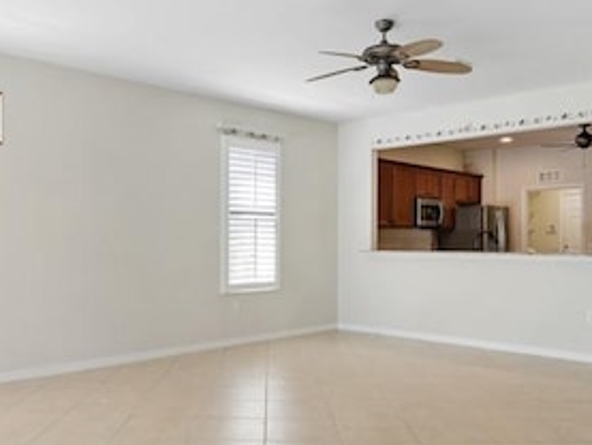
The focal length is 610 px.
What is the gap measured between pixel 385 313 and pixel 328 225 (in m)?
1.35

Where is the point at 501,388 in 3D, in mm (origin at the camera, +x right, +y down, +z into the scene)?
(1663, 1363, 5008)

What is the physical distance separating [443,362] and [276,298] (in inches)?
86.3

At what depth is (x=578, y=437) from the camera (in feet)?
12.4

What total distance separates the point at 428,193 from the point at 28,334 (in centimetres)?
599

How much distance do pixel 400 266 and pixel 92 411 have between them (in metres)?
4.46

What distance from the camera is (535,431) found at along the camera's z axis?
3.88 m

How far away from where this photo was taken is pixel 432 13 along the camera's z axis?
4.23 metres

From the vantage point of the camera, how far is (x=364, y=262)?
7940mm

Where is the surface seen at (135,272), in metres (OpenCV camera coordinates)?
(-1.59, 0.50, 5.90)

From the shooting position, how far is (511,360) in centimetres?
617

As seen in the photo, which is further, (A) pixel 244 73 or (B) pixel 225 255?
(B) pixel 225 255

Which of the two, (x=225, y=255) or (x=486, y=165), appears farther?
(x=486, y=165)

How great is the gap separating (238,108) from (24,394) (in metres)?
3.81

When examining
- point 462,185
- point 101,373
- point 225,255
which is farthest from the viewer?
point 462,185

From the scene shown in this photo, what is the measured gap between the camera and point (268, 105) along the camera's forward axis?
705 centimetres

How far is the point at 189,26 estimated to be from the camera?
14.6 ft

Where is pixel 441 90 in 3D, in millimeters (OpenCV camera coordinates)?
(1486, -1344, 6449)

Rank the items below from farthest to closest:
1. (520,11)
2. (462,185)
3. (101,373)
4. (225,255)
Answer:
(462,185) → (225,255) → (101,373) → (520,11)

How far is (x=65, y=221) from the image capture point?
536 centimetres

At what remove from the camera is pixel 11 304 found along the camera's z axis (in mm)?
5014

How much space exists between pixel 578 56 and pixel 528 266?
2.26 m

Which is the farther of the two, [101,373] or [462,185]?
[462,185]
